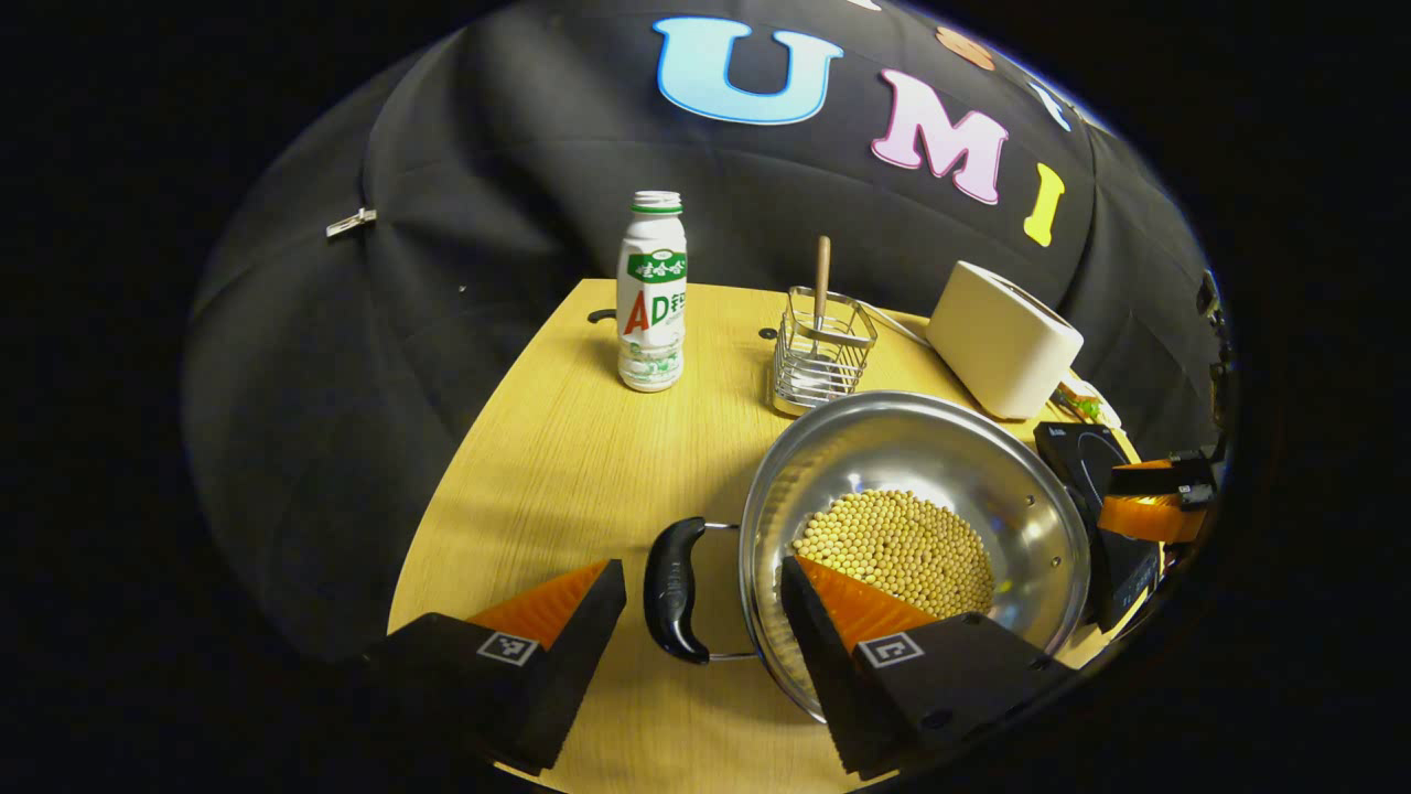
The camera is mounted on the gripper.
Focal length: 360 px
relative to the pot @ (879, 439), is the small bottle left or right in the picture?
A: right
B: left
B
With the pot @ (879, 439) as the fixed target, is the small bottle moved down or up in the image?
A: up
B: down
B
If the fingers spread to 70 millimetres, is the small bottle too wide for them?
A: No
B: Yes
A
